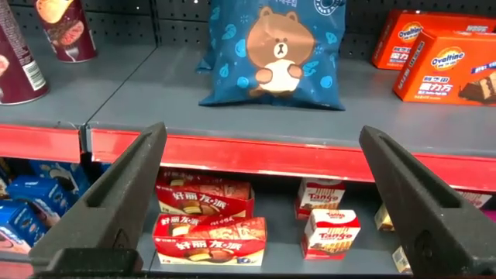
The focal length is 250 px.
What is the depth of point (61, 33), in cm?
41.5
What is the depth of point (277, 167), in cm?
31.2
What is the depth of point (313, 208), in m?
0.66
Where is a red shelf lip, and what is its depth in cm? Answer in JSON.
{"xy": [29, 142], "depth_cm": 30.9}
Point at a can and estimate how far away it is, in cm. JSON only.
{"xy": [60, 12], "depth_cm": 39.8}
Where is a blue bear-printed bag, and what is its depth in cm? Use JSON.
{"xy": [271, 57], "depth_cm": 31.4}
